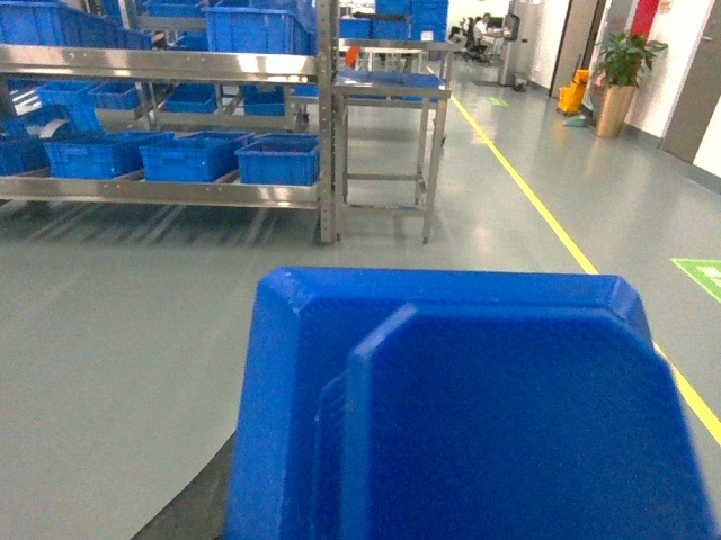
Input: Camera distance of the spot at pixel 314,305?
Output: approximately 0.07 m
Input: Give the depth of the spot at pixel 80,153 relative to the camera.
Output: approximately 2.10 m
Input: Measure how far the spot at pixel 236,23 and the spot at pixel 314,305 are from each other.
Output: approximately 2.02 m
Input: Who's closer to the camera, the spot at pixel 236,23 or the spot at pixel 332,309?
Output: the spot at pixel 332,309
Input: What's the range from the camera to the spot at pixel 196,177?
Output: approximately 2.11 m
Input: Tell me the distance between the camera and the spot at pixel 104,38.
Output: approximately 2.06 m
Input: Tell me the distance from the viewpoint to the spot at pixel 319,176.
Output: approximately 2.25 m
